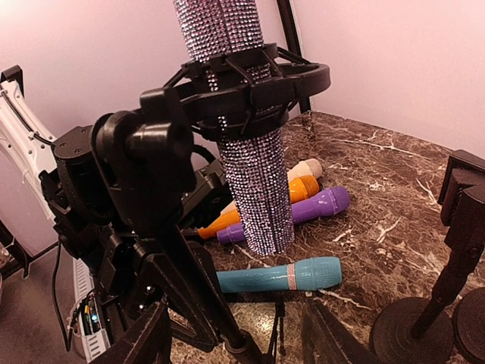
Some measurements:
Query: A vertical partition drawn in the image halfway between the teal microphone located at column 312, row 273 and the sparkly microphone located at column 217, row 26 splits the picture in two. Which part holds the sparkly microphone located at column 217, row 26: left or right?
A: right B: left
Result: B
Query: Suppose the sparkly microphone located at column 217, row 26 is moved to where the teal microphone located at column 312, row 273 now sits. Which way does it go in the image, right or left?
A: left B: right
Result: B
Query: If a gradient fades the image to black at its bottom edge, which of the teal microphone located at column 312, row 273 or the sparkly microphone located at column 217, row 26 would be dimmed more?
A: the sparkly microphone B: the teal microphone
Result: B
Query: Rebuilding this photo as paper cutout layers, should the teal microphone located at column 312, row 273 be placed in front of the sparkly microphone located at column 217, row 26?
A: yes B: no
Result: B
